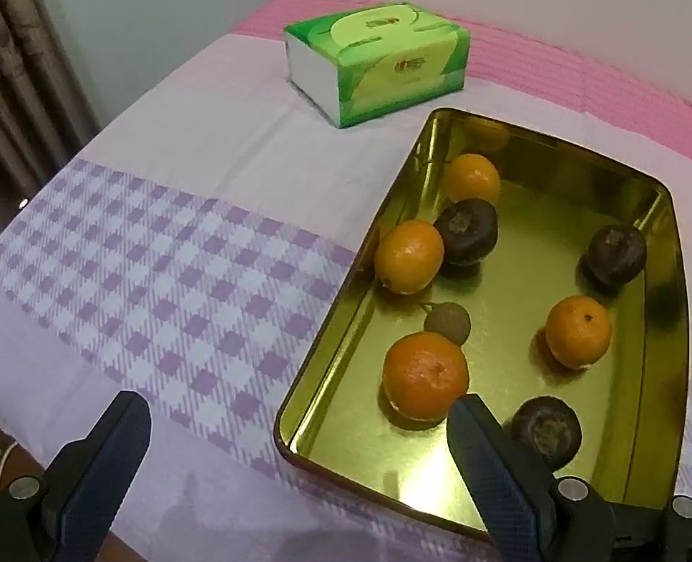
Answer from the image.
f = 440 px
What's the as-the-crow-flies distance from the spot at (131, 460) to the spot at (321, 400)? Report lengths in mm. approx. 128 millimeters
What's the as-the-crow-flies distance from the spot at (122, 31) to the spot at (436, 94)? Report lengths in mm. approx. 714 millimeters
What's the as-the-crow-flies distance from the spot at (195, 558) to the spot at (517, 540)? Report lengths in mm. approx. 165 millimeters
Could you estimate how far the spot at (195, 558) is from the camera? Report lengths in mm. approx. 170 millimeters
